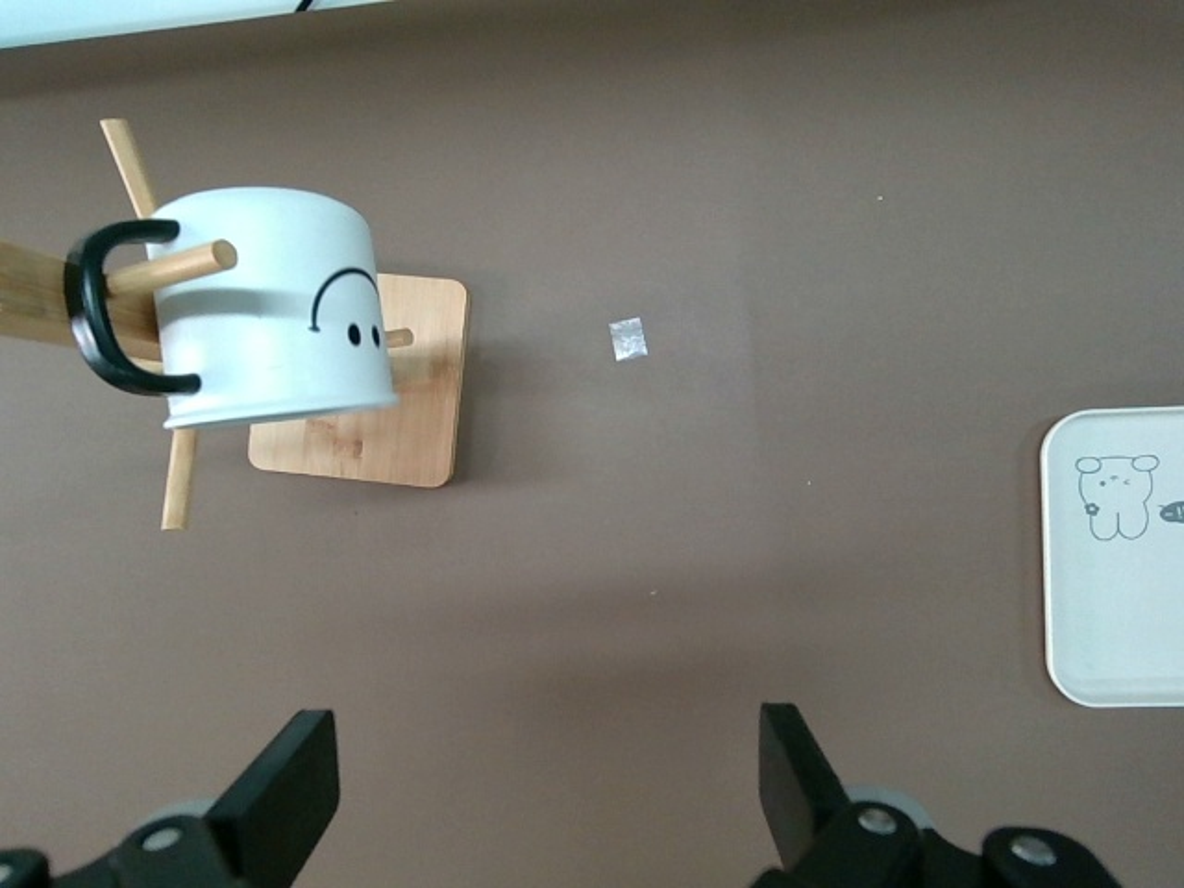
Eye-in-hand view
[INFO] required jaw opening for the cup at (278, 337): 11.0 cm
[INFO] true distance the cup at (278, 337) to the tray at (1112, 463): 56.6 cm
